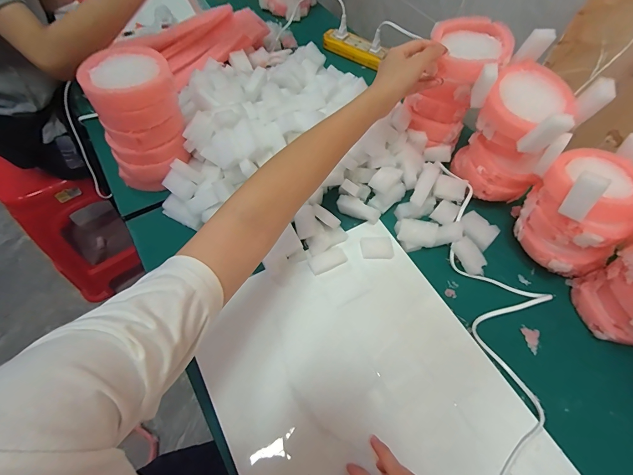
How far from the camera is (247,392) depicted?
368 mm

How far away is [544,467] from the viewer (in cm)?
33.6

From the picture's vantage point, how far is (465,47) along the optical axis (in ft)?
1.439

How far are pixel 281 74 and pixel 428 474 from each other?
1.858 feet

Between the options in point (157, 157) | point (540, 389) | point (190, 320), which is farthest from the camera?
point (157, 157)

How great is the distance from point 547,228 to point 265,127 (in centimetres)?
39.3

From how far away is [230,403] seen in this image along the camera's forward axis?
35.9 cm

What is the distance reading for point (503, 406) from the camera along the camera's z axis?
1.195ft

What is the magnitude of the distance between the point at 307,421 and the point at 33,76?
2.637 feet

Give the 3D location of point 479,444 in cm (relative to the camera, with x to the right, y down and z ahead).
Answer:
(17.2, 21.7, 34.8)

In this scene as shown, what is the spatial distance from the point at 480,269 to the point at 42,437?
462mm

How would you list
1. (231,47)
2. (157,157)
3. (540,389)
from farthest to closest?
1. (231,47)
2. (157,157)
3. (540,389)

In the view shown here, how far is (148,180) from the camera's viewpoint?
1.591 ft

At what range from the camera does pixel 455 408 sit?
14.44 inches

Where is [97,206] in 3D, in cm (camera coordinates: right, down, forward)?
(-90.1, -12.8, 135.7)

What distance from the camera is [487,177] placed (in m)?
0.473

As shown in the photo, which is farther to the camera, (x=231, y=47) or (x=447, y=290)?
(x=231, y=47)

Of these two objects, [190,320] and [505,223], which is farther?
[505,223]

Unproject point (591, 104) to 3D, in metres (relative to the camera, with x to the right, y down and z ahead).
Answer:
(0.317, -0.153, 0.381)

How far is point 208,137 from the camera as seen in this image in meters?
0.458

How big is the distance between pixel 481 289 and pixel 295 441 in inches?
11.82

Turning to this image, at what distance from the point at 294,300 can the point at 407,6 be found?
75.6cm

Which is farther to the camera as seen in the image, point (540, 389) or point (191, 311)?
point (540, 389)
